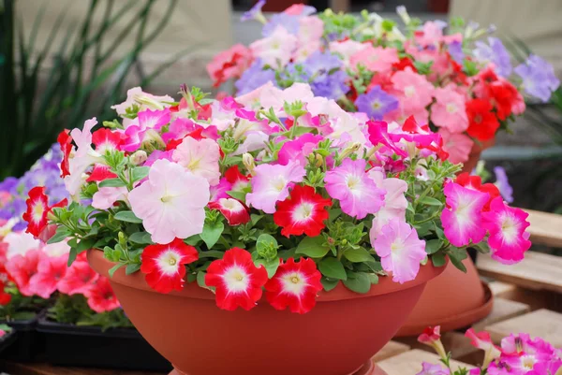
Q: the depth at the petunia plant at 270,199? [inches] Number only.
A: 41.3
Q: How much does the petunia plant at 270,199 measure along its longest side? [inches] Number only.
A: 18.1
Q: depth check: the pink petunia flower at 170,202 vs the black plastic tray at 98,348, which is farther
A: black plastic tray
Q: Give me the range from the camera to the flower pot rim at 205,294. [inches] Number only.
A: 42.0
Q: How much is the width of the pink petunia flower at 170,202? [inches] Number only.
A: 2.8
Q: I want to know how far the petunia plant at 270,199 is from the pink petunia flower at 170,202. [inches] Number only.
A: 3.5
